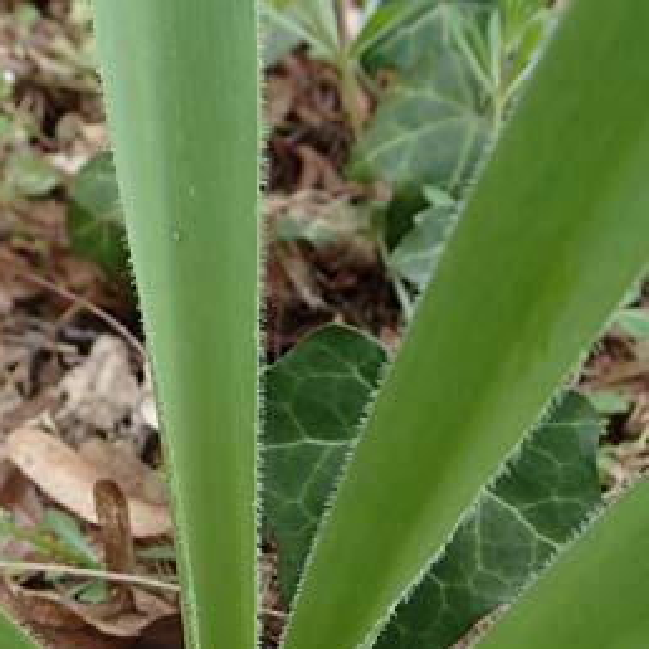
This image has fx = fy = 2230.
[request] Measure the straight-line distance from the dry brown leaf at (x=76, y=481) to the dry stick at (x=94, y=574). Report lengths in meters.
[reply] 0.054 meters.
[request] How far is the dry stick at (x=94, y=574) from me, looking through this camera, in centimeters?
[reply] 48.2 centimeters.
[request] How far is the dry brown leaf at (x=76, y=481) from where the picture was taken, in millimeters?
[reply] 530 millimeters.
